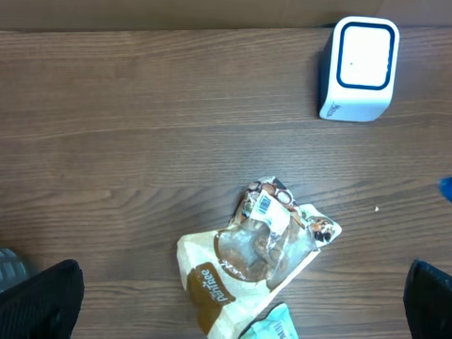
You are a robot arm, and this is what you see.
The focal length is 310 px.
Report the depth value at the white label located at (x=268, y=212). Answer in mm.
About 384 millimeters
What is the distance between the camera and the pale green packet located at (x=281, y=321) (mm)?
About 387 millimeters
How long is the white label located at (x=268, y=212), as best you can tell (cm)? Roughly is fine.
About 5 centimeters
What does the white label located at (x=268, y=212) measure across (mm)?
About 30 millimeters
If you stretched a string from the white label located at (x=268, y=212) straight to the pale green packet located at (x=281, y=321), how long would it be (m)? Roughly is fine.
About 0.14 meters
